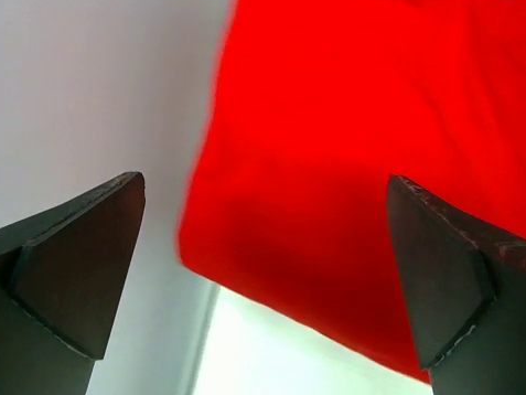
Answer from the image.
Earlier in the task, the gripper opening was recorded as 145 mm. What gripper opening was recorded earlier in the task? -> The recorded gripper opening was 145 mm.
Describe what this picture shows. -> A blurry close-up shows a bright red piece of cloth between two dark gripper fingers, with a grey surface on the left and a white area below.
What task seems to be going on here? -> The gripper seems to be handling a piece of red cloth, perhaps to pick it up or fold it.
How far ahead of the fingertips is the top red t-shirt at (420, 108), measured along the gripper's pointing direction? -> 96 millimeters
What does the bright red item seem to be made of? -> It seems to be made of soft fabric.
